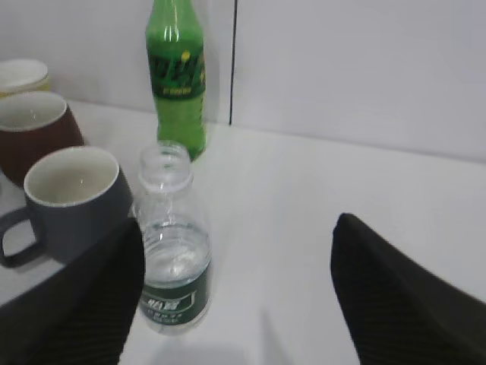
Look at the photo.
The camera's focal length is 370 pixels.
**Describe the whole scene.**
A white surface holds a clear bottle, a green bottle and a dark grey mug, with a dark reddish-brown cup and a pale yellow-topped item at the left. Two dark gripper fingers reach in from the bottom of the view. The right side of the surface is empty.

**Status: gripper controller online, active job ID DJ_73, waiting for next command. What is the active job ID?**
The active job ID is DJ_73.

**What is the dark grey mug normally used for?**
Drinking hot or cold beverages.

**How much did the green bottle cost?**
Can't tell from the photo.

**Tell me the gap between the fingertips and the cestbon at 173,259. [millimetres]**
128 mm

